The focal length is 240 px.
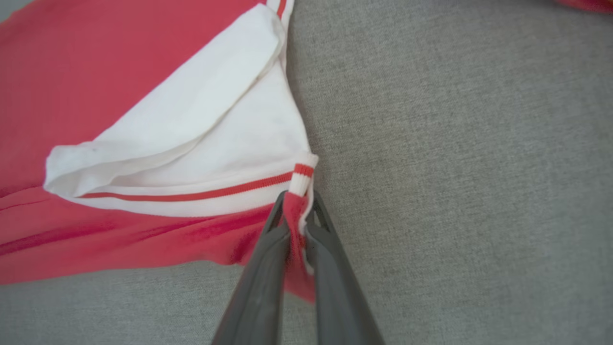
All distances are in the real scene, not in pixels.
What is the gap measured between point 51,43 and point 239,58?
156 mm

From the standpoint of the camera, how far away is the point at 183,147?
5.26 inches

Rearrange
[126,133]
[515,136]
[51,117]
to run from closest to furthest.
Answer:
1. [515,136]
2. [126,133]
3. [51,117]

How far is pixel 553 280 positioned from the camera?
10.3cm

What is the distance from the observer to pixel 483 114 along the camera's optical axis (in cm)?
10.9

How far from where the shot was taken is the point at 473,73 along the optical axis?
0.110 m

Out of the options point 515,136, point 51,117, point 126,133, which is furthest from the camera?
point 51,117

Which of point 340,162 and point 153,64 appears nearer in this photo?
point 340,162

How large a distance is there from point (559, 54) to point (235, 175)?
17.0cm

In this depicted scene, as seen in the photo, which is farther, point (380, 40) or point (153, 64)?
point (153, 64)

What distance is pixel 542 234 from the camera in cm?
10.3

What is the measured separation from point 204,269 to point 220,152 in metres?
0.067

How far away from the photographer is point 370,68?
12.0 cm

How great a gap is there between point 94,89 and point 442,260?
9.27 inches

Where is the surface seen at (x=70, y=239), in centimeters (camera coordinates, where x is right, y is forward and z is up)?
(-15.9, 15.2, -3.3)

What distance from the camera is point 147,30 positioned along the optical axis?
146 millimetres

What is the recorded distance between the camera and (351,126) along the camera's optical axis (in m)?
0.120

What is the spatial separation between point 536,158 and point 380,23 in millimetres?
100

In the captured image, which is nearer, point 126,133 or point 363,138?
point 363,138

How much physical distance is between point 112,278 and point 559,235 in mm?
244

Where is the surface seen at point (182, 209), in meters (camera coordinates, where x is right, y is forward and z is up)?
(-0.072, 0.135, -0.011)

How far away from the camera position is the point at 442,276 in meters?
0.110

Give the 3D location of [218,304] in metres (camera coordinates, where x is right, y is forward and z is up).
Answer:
(-0.049, 0.130, -0.063)
